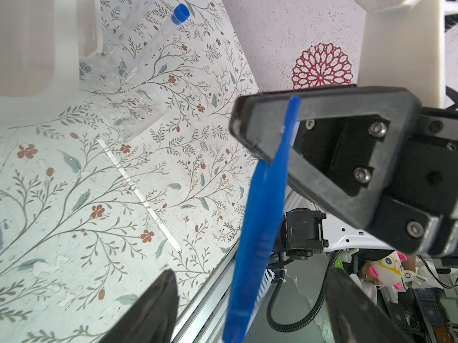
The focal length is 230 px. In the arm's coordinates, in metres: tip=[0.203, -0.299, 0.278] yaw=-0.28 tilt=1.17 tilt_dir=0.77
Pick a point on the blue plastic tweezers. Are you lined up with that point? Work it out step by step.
Blue plastic tweezers: at (258, 224)
Where the gripper would land if lowered straight down: (58, 276)
Gap right in the image ≈ -0.012 m, ignoring height (the point only appears right of the landing spot because of the viewpoint)
Gap up in the image ≈ 0.019 m
Image right, in the arm's axes = (cos(yaw), sin(yaw)) = (cos(-0.28), sin(-0.28)) = (0.961, -0.276)
Image up, in the arm's axes = (-sin(yaw), cos(yaw)) = (0.276, 0.961)
Move = gap right * image right + gap up * image up = -0.012 * (0.961, -0.276) + 0.019 * (0.276, 0.961) = (-0.006, 0.022) m
Goal = tip + move = (0.203, -0.299) + (-0.006, 0.022) = (0.197, -0.277) m
Distance to move = sqrt((-0.006)^2 + 0.022^2) = 0.023 m
Lined up (within 0.02 m)? 0.023 >= 0.02, so no
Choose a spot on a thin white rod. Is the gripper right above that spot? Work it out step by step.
Thin white rod: at (138, 195)
Where the gripper would land if lowered straight down: (58, 276)
Gap right in the image ≈ 0.066 m
Gap up in the image ≈ 0.098 m
Image right, in the arm's axes = (cos(yaw), sin(yaw)) = (cos(-0.28), sin(-0.28)) = (0.961, -0.276)
Image up, in the arm's axes = (-sin(yaw), cos(yaw)) = (0.276, 0.961)
Move = gap right * image right + gap up * image up = 0.066 * (0.961, -0.276) + 0.098 * (0.276, 0.961) = (0.090, 0.076) m
Goal = tip + move = (0.203, -0.299) + (0.090, 0.076) = (0.293, -0.223) m
Distance to move = sqrt(0.090^2 + 0.076^2) = 0.118 m
Lined up (within 0.02 m)? 0.118 >= 0.02, so no
